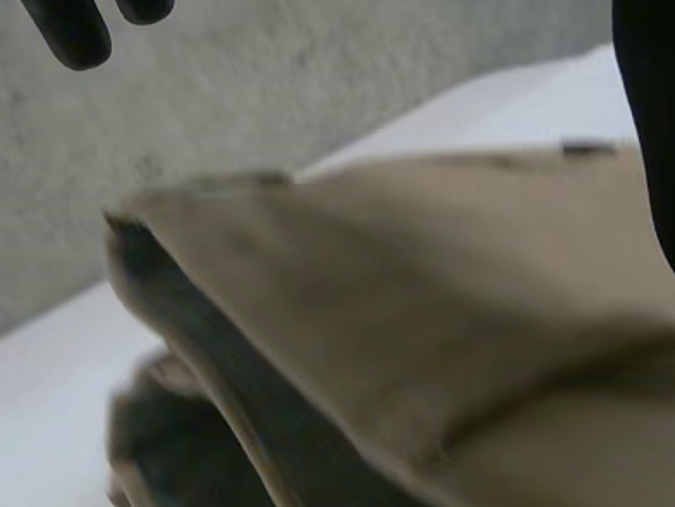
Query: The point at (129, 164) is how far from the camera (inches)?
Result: The depth is 23.6 inches.
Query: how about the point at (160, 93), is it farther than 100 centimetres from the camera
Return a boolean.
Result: False
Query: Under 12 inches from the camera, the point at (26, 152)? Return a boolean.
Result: False
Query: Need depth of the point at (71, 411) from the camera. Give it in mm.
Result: Depth: 437 millimetres.
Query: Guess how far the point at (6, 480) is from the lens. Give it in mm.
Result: The point at (6, 480) sits about 393 millimetres away.
